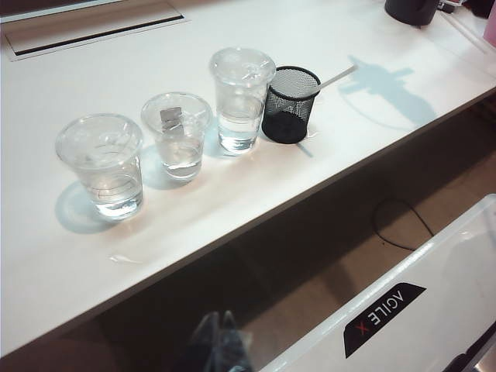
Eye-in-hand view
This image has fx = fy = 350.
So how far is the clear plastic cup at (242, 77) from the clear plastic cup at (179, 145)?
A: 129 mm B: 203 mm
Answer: A
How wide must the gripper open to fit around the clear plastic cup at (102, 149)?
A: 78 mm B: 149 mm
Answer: A
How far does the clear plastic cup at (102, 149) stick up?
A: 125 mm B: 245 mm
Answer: A
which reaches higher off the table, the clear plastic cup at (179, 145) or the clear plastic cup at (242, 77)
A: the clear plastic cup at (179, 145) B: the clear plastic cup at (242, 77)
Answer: B
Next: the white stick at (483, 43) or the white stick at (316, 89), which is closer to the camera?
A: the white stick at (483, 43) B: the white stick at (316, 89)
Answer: B
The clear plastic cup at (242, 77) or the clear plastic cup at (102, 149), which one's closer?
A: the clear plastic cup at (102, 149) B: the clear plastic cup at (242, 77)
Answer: A
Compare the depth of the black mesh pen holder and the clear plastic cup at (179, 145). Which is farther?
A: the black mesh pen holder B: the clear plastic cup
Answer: A
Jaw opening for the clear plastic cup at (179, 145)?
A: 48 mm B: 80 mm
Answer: B
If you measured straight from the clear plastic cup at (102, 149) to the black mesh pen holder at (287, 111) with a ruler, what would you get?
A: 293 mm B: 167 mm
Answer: A
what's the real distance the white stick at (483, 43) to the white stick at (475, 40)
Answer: 20 mm
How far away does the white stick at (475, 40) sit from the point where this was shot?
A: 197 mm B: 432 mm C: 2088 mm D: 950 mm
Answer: D
